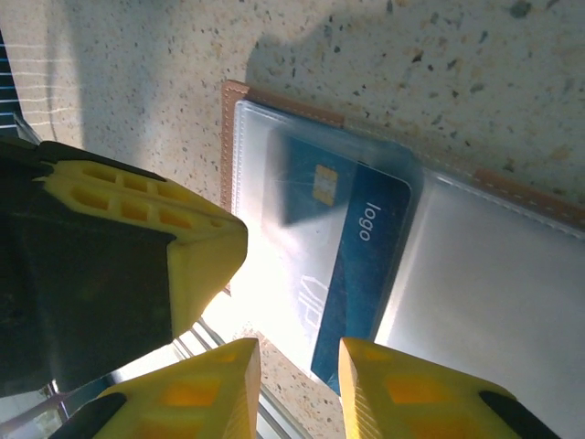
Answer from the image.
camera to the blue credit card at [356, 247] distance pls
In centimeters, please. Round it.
11 centimeters

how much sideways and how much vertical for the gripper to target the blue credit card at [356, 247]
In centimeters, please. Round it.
Right 2 centimeters; up 2 centimeters

